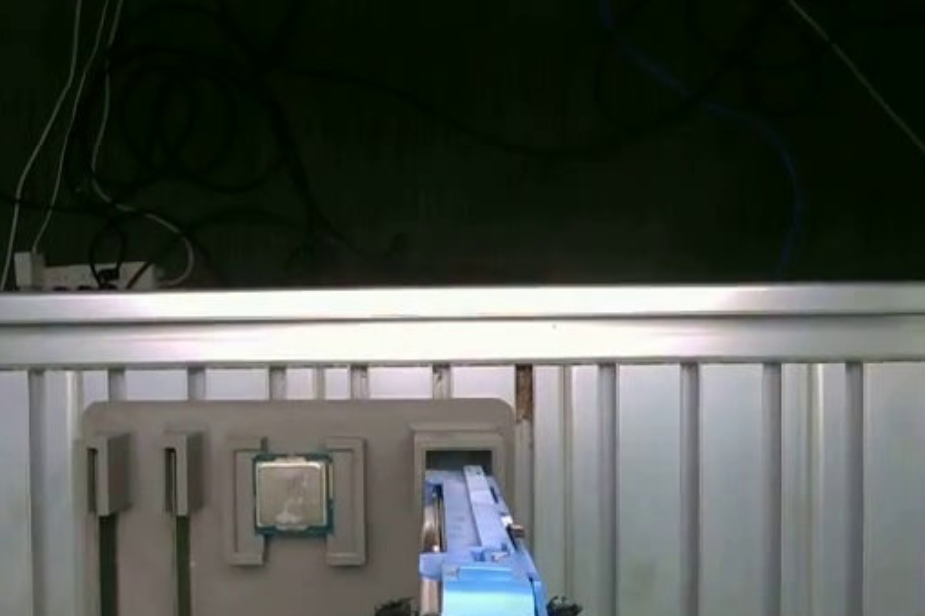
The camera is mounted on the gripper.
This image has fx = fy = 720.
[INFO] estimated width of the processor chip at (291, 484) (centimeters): 3
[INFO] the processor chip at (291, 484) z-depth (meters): 0.33
